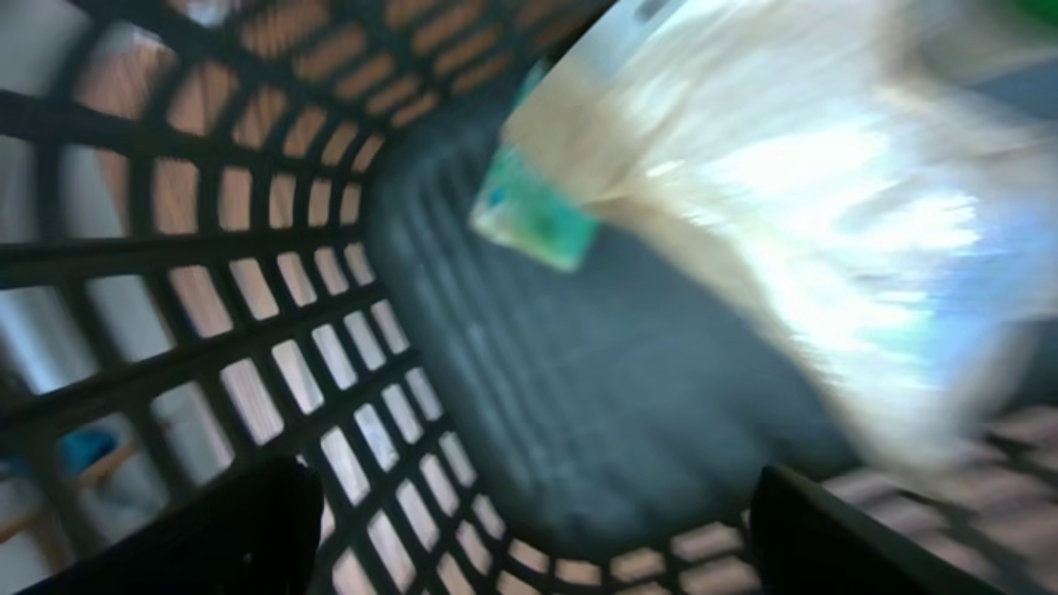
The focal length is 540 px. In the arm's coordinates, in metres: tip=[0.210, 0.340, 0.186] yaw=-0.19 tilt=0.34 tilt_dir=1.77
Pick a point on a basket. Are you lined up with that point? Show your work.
Basket: at (538, 430)
Where the gripper would land: (574, 321)
Offset right in the image ~ -0.017 m
Offset up in the image ~ -0.056 m
Image right, in the arm's axes = (cos(yaw), sin(yaw)) = (cos(-0.19), sin(-0.19)) = (0.982, -0.189)
Image up, in the arm's axes = (-sin(yaw), cos(yaw)) = (0.189, 0.982)
Move = offset right * image right + offset up * image up = -0.017 * (0.982, -0.189) + (-0.056) * (0.189, 0.982) = (-0.027, -0.052) m
Target = tip + move = (0.210, 0.340) + (-0.027, -0.052) = (0.183, 0.288) m
Length of the move = sqrt((-0.027)**2 + (-0.052)**2) = 0.059 m
Lined up (within 0.02 m)? 0.059 >= 0.02, so no
